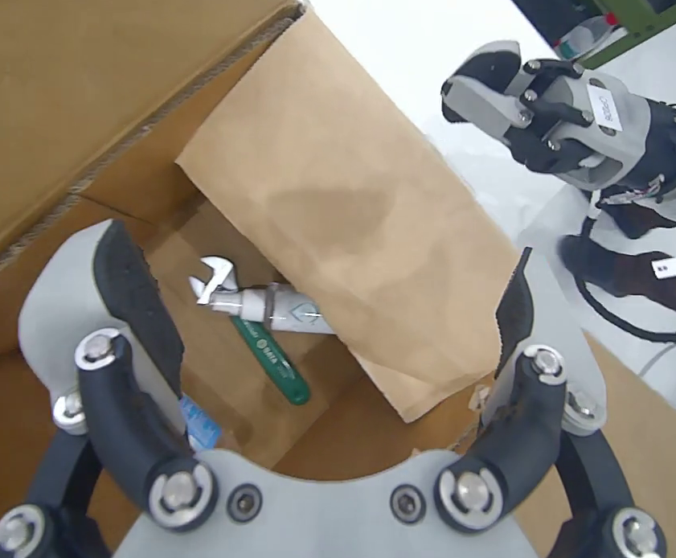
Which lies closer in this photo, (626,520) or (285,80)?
(626,520)

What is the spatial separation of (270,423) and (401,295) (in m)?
0.192

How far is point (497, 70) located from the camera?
232 mm

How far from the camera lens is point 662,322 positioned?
1184 mm

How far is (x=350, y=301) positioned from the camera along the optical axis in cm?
24.5

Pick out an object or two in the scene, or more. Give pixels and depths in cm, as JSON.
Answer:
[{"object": "green-handled wrench", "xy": [269, 350], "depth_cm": 34.1}, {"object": "white tube", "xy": [286, 311], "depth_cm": 31.6}]

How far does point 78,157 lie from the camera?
0.517 ft

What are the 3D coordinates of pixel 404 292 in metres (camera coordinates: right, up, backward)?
(0.040, -0.008, -0.235)

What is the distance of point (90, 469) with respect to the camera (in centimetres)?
7.9

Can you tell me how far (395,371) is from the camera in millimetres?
254

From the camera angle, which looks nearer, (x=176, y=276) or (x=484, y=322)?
(x=484, y=322)

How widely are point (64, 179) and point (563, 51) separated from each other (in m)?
1.150

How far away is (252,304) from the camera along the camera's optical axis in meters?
0.318

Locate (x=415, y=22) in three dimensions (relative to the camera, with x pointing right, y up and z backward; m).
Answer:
(0.082, 0.265, -0.368)

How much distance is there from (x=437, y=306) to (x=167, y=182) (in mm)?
194

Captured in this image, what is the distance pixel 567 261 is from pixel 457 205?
3.418 feet

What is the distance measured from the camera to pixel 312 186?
22.7 cm

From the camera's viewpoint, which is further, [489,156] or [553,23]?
[553,23]
